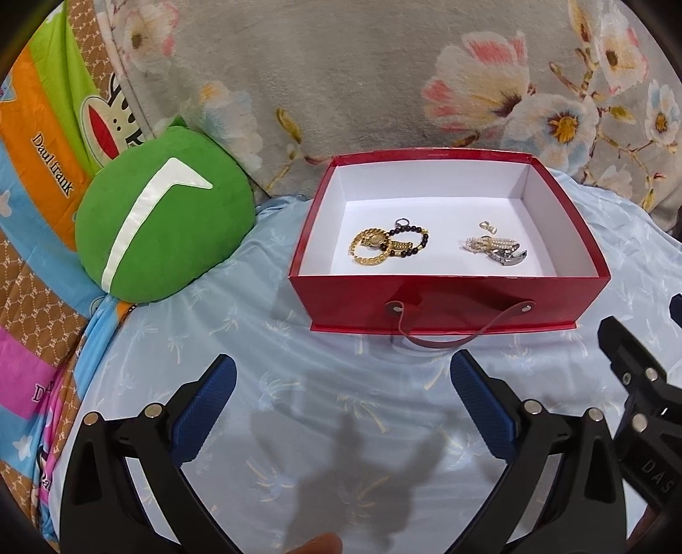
The z-distance from the camera to the spot at (x=453, y=208) is 14.9 inches.
In this image, the depth of the spot at (x=238, y=226) is roughly 17.2 inches.
Checking the spot at (x=489, y=388) against the spot at (x=171, y=345), the one with less depth is the spot at (x=489, y=388).
The spot at (x=348, y=183) has a depth from the camera of 16.3 inches.
In this photo, of the spot at (x=420, y=222) and the spot at (x=426, y=357), the one closer to the camera is the spot at (x=426, y=357).
Straight-line distance, the spot at (x=171, y=345) to the spot at (x=489, y=388): 14.9 inches.
